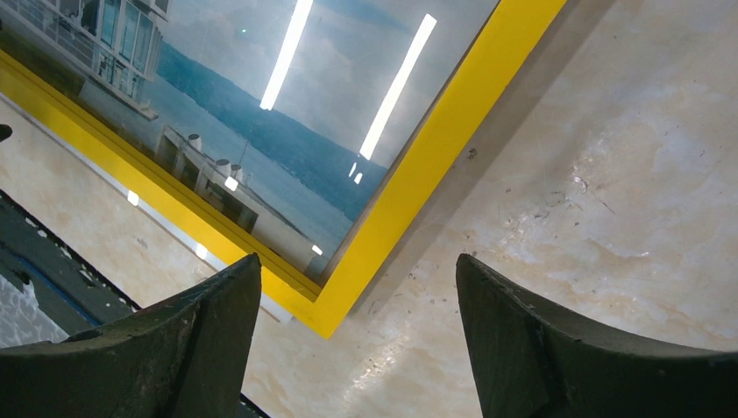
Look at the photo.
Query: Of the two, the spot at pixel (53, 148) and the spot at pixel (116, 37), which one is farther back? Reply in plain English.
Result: Of the pair the spot at pixel (53, 148) and the spot at pixel (116, 37), the one farther out is the spot at pixel (53, 148).
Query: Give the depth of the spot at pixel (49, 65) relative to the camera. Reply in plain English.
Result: The camera is separated from the spot at pixel (49, 65) by 27.3 cm.
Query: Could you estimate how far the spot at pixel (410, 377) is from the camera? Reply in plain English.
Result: Seen from the camera, the spot at pixel (410, 377) lies at a depth of 26.2 cm.
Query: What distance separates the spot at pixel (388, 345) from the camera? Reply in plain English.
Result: Along the camera's viewing axis, the spot at pixel (388, 345) is 25.8 cm out.
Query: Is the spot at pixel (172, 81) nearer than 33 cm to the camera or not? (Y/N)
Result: Y
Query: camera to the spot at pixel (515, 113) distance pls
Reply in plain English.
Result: Seen from the camera, the spot at pixel (515, 113) lies at a depth of 17.5 cm.
